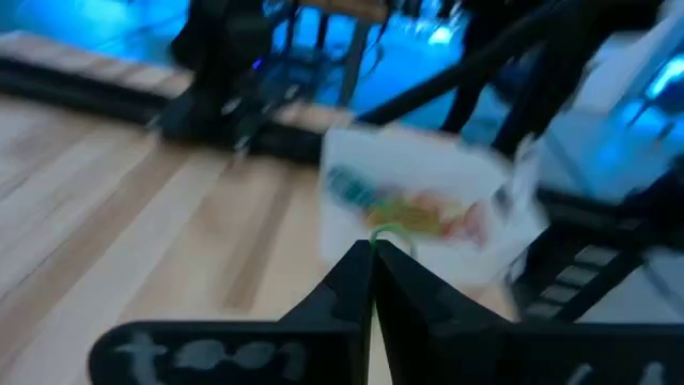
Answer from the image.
* **depth reading for the point at (188, 42):** 37.9 cm.
* **the point at (46, 113) depth:** 41.9 cm.
* **the point at (30, 197) or the point at (622, 111) in front:** The point at (30, 197).
* **the point at (648, 155)-the point at (441, 210) closer to camera:** The point at (441, 210).
* **the point at (408, 144) distance from viewpoint:** 39.5 cm.
